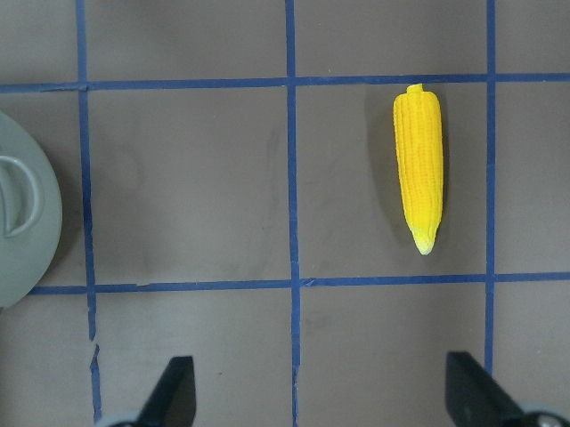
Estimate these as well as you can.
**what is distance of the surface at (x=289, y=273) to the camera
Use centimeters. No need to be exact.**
It's roughly 50 cm from the lens.

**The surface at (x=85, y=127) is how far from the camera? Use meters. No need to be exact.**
Looks like 0.48 m.

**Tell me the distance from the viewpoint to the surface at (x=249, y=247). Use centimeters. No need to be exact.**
It's roughly 50 cm from the lens.

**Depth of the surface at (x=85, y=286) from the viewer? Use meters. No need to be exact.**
Depth: 0.50 m.

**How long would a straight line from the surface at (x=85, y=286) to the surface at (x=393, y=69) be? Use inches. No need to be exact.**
Roughly 18 in.

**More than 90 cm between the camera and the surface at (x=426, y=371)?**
nope

